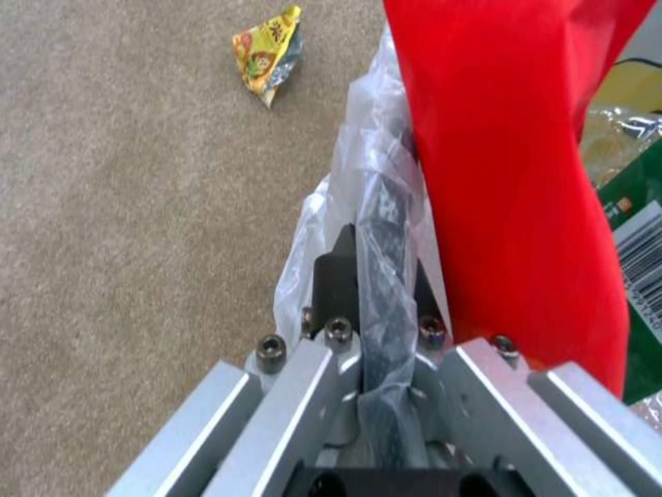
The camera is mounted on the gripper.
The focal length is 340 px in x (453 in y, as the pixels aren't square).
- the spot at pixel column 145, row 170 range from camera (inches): 14.8
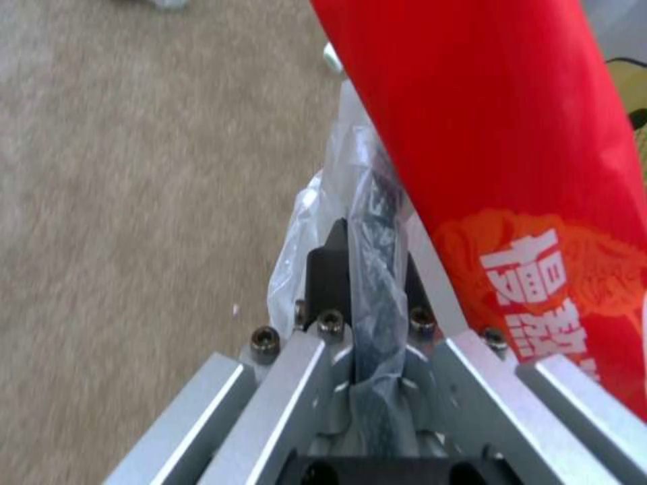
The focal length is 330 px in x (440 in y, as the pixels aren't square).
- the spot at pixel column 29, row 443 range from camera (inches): 10.3
